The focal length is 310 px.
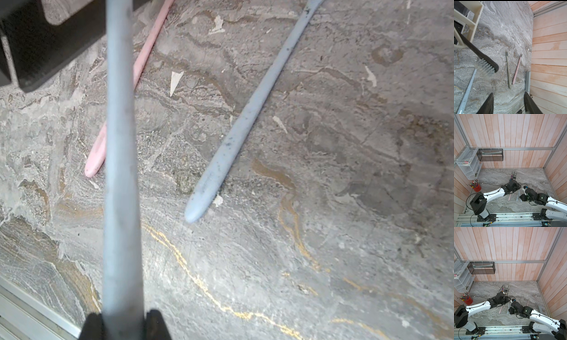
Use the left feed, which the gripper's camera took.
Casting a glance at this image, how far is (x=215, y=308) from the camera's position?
243 millimetres

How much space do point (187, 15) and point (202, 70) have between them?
0.151ft

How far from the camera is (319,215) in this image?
0.230 meters

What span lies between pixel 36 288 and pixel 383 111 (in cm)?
32.3

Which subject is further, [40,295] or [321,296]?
[40,295]

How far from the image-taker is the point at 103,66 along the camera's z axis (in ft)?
0.865

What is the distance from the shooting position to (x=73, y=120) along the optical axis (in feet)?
0.885

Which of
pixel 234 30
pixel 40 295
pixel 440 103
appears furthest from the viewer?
pixel 40 295

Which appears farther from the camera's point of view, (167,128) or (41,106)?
(41,106)

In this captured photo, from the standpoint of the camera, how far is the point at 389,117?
22.4 cm

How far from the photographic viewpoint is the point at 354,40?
0.227 meters

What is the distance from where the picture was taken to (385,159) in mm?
225

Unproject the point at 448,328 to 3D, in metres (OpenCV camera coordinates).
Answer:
(0.113, 0.080, 0.220)

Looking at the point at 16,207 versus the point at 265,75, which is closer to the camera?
the point at 265,75

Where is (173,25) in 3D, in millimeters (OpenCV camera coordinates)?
(-44, -113, 250)

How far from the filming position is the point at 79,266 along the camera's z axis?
10.50 inches

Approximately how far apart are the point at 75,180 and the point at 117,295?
0.225 metres

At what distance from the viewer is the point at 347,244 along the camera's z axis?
22.8 cm

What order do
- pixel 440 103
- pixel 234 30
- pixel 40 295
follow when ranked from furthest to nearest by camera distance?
pixel 40 295
pixel 234 30
pixel 440 103

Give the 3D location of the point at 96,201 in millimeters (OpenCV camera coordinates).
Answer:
(-119, 28, 264)

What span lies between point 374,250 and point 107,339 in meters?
0.189

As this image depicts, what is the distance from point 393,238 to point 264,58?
13.2 centimetres

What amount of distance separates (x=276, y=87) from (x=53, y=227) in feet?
0.769
